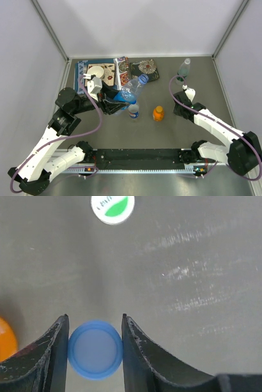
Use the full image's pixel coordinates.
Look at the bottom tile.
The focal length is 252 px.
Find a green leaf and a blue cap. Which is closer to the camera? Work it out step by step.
Green leaf: pixel (118, 207), depth ~ 18.6 cm
Blue cap: pixel (95, 349), depth ~ 13.9 cm
Comparison: 13.9 < 18.6
Answer: blue cap
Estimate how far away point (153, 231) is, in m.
0.196
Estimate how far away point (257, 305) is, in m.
0.203
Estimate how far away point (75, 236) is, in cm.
20.1
